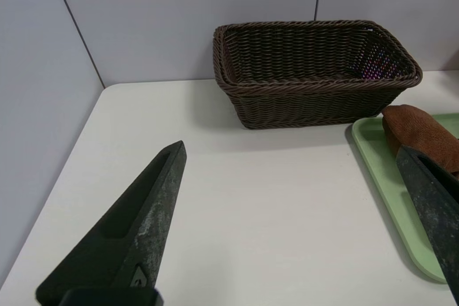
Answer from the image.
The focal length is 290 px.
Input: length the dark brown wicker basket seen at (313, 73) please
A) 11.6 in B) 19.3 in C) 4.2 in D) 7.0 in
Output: A
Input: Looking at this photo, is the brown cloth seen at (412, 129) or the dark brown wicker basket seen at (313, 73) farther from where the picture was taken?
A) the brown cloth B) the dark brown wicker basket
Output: B
